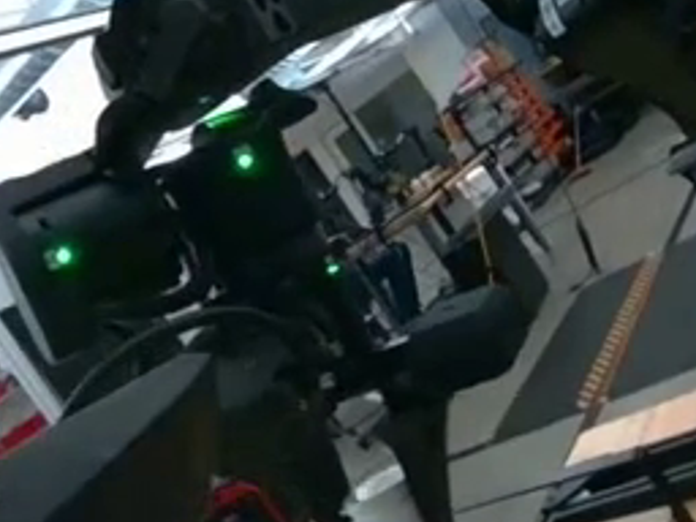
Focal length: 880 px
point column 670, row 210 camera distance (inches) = 180.0
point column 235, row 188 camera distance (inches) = 15.0
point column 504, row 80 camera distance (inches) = 201.3
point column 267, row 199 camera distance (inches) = 15.1
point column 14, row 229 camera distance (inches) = 13.6
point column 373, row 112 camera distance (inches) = 195.0
